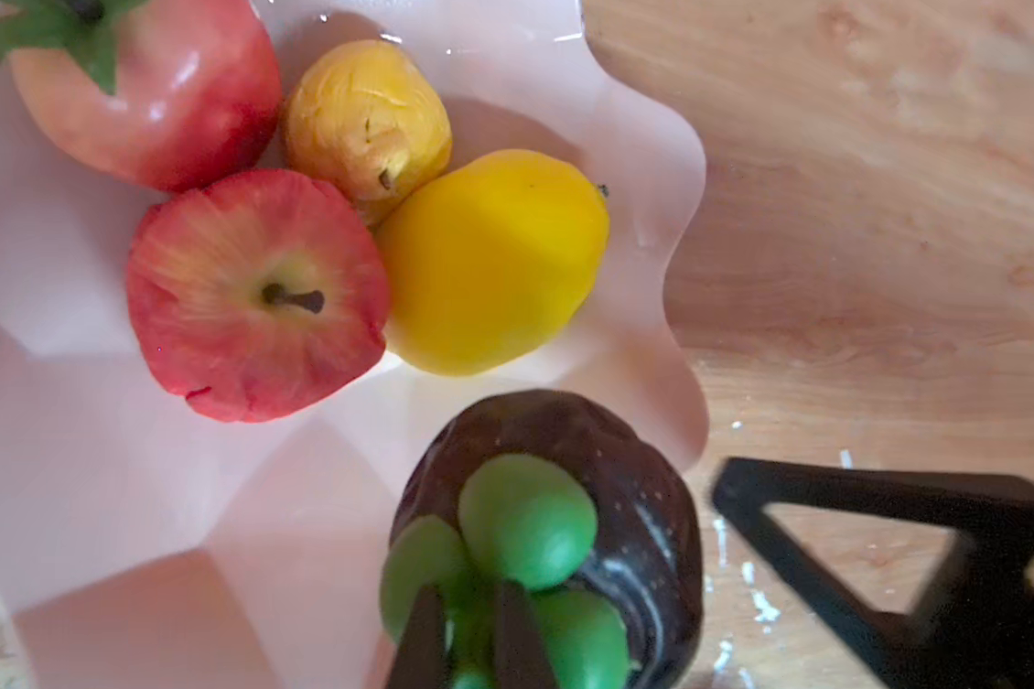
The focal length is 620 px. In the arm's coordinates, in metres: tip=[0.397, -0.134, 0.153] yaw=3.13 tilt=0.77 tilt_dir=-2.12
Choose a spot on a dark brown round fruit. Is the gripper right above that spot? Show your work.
Dark brown round fruit: at (629, 496)
Spot straight below the gripper: (302, 495)
Error right in the picture ≈ 0.030 m
Error up in the picture ≈ 0.015 m
Picture right, in the arm's axes = (cos(yaw), sin(yaw)) = (cos(3.13), sin(3.13)) = (-1.000, 0.012)
Picture up, in the arm's axes = (-sin(yaw), cos(yaw)) = (-0.012, -1.000)
Move = error right * picture right + error up * picture up = 0.030 * (-1.000, 0.012) + 0.015 * (-0.012, -1.000) = (-0.030, -0.015) m
New position = tip + move = (0.397, -0.134) + (-0.030, -0.015) = (0.367, -0.149) m
Distance to move = sqrt((-0.030)^2 + (-0.015)^2) = 0.034 m
Lined up (within 0.02 m)? 0.034 >= 0.02, so no
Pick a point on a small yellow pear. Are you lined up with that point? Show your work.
Small yellow pear: at (365, 117)
Spot straight below the gripper: (302, 495)
Error right in the picture ≈ 0.006 m
Error up in the picture ≈ 0.106 m
Picture right, in the arm's axes = (cos(yaw), sin(yaw)) = (cos(3.13), sin(3.13)) = (-1.000, 0.012)
Picture up, in the arm's axes = (-sin(yaw), cos(yaw)) = (-0.012, -1.000)
Move = error right * picture right + error up * picture up = 0.006 * (-1.000, 0.012) + 0.106 * (-0.012, -1.000) = (-0.007, -0.106) m
New position = tip + move = (0.397, -0.134) + (-0.007, -0.106) = (0.390, -0.240) m
Distance to move = sqrt((-0.007)^2 + (-0.106)^2) = 0.106 m
Lined up (within 0.02 m)? 0.106 >= 0.02, so no
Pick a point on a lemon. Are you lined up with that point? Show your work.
Lemon: at (488, 258)
Spot straight below the gripper: (302, 495)
Error right in the picture ≈ 0.042 m
Error up in the picture ≈ 0.068 m
Picture right, in the arm's axes = (cos(yaw), sin(yaw)) = (cos(3.13), sin(3.13)) = (-1.000, 0.012)
Picture up, in the arm's axes = (-sin(yaw), cos(yaw)) = (-0.012, -1.000)
Move = error right * picture right + error up * picture up = 0.042 * (-1.000, 0.012) + 0.068 * (-0.012, -1.000) = (-0.043, -0.067) m
New position = tip + move = (0.397, -0.134) + (-0.043, -0.067) = (0.354, -0.201) m
Distance to move = sqrt((-0.043)^2 + (-0.067)^2) = 0.080 m
Lined up (within 0.02 m)? 0.080 >= 0.02, so no
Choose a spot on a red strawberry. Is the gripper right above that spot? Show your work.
Red strawberry: at (162, 78)
Spot straight below the gripper: (302, 495)
Error right in the picture ≈ -0.048 m
Error up in the picture ≈ 0.098 m
Picture right, in the arm's axes = (cos(yaw), sin(yaw)) = (cos(3.13), sin(3.13)) = (-1.000, 0.012)
Picture up, in the arm's axes = (-sin(yaw), cos(yaw)) = (-0.012, -1.000)
Move = error right * picture right + error up * picture up = -0.048 * (-1.000, 0.012) + 0.098 * (-0.012, -1.000) = (0.047, -0.099) m
New position = tip + move = (0.397, -0.134) + (0.047, -0.099) = (0.444, -0.233) m
Distance to move = sqrt(0.047^2 + (-0.099)^2) = 0.110 m
Lined up (within 0.02 m)? 0.110 >= 0.02, so no
